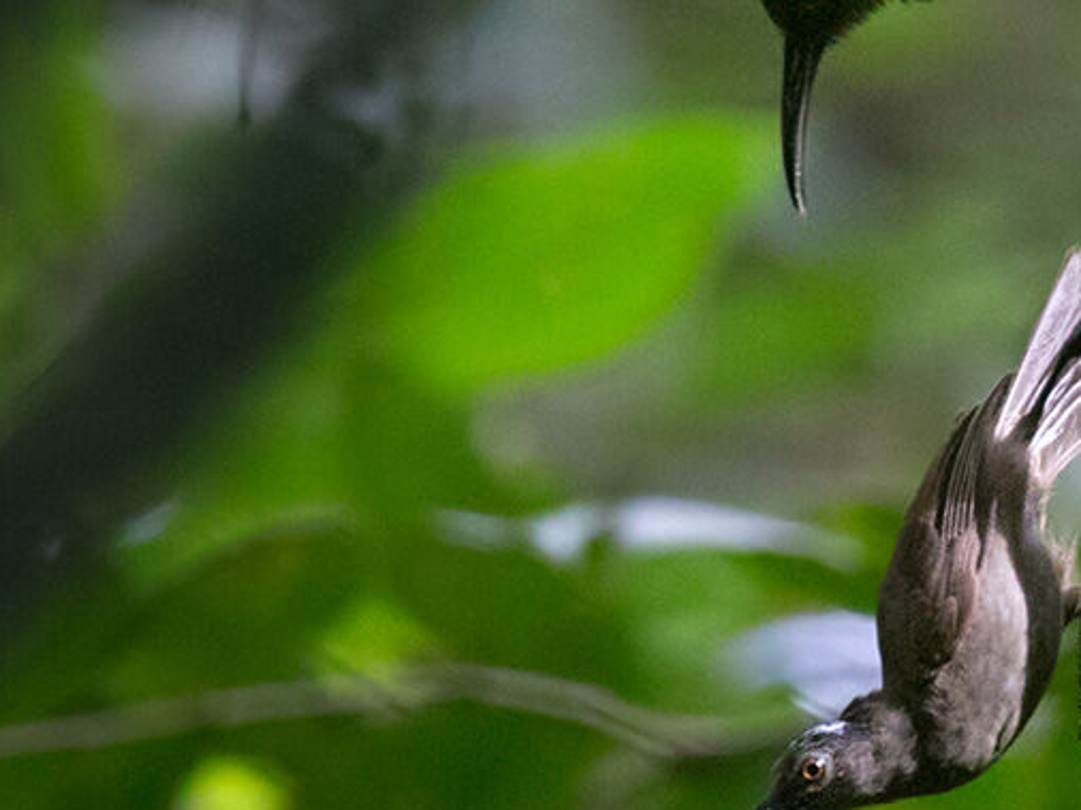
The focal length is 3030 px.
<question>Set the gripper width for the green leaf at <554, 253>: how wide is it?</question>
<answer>The green leaf at <554, 253> has a width of 7.0 centimetres.</answer>
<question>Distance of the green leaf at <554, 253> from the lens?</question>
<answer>The distance from the camera to the green leaf at <554, 253> comes out to 95.3 centimetres.</answer>
